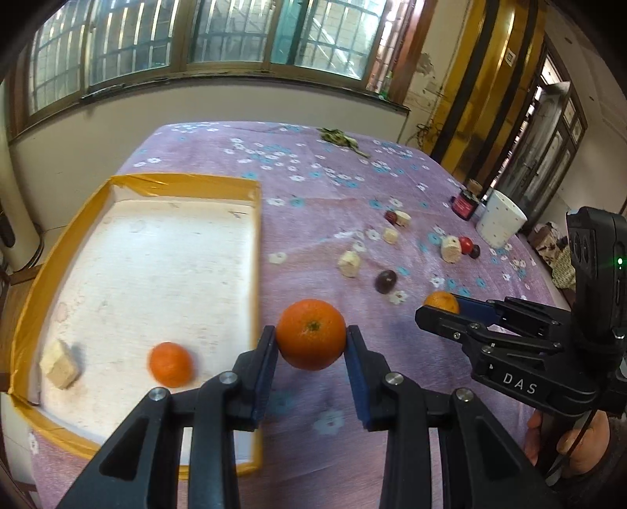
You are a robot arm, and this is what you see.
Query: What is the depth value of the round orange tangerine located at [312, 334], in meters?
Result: 0.102 m.
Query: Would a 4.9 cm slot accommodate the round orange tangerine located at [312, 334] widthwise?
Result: Yes.
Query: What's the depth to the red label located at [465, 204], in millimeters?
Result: 438 mm.
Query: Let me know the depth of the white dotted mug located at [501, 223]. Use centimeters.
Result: 37.5 cm.
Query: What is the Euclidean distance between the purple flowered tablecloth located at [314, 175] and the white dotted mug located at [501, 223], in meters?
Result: 0.396 m.
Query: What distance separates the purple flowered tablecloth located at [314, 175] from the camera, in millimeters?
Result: 413 mm.
